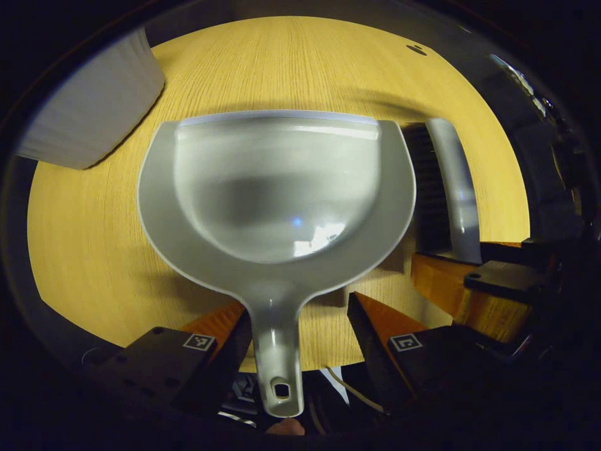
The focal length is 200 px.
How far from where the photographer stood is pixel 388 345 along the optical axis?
0.069 meters

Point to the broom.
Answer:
[452, 187]

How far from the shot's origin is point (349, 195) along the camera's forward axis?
0.147 m

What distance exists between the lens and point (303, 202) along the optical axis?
14.5 cm

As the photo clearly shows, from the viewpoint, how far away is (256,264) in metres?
0.138

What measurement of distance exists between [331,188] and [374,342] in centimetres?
11.9

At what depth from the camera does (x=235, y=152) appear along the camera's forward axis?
0.450ft

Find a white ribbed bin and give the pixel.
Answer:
[96,106]

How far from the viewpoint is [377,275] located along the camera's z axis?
15.2 cm

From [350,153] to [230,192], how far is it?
98 mm

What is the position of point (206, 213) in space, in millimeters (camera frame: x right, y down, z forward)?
(-71, -11, 140)

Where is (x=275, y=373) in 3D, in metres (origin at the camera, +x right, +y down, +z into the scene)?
(-0.015, 0.100, 0.088)

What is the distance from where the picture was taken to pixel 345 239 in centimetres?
14.5

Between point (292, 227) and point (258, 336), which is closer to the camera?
point (258, 336)

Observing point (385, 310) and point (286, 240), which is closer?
point (385, 310)

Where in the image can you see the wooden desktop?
[89, 250]

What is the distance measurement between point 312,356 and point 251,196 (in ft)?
0.549

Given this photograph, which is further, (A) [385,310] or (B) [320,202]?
(B) [320,202]

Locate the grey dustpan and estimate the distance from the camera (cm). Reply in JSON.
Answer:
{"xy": [277, 187], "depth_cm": 14.4}

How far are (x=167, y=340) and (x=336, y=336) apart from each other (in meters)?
0.137

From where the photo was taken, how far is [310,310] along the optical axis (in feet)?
0.483
